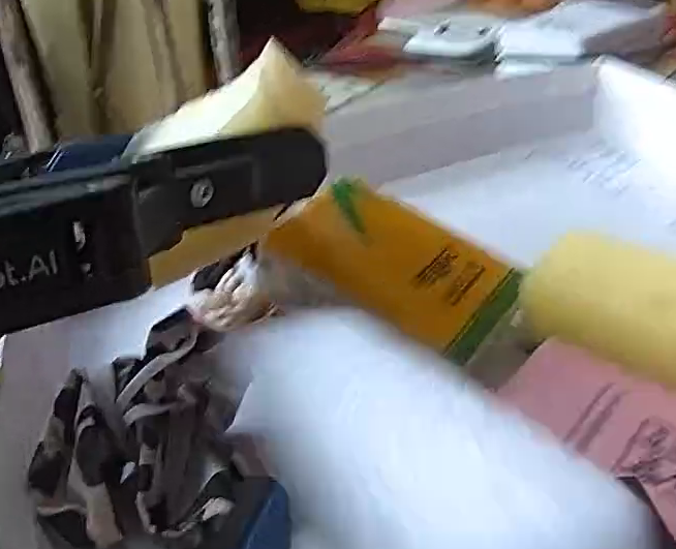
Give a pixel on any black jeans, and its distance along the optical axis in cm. Can't see any black jeans.
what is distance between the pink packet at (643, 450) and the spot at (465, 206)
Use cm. 16.1 cm.
